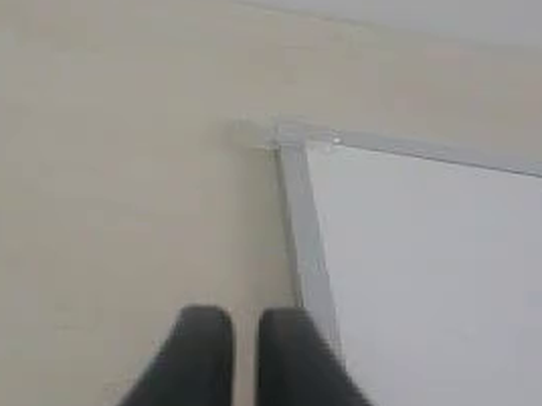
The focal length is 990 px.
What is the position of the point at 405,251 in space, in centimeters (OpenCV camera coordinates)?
(6.2, 2.2, 46.3)

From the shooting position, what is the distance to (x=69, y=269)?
41.4cm

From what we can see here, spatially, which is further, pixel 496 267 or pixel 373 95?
pixel 373 95

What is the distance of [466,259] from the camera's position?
46.9 cm

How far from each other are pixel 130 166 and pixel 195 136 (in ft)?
0.159

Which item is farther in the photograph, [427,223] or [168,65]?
[168,65]

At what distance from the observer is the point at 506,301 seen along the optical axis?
450mm

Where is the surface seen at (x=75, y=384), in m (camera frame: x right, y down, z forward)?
(-0.071, 0.066, 0.365)

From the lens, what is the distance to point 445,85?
2.089 ft

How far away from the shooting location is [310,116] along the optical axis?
1.848 ft

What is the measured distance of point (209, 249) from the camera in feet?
1.446

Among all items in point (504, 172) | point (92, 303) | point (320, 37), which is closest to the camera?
point (92, 303)

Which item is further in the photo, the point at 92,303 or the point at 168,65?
the point at 168,65

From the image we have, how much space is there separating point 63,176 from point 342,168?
0.143m

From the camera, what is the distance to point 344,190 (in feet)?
1.622

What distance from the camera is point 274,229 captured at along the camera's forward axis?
1.508 ft

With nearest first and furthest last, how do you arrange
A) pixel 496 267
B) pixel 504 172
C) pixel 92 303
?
pixel 92 303, pixel 496 267, pixel 504 172

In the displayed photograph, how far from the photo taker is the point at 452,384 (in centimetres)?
39.9

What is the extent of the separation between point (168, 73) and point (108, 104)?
0.180 ft

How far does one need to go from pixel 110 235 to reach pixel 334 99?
0.656ft

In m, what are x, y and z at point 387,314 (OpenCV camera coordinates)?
(0.049, 0.047, 0.425)

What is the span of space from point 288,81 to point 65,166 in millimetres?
172

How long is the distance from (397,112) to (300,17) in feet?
0.418
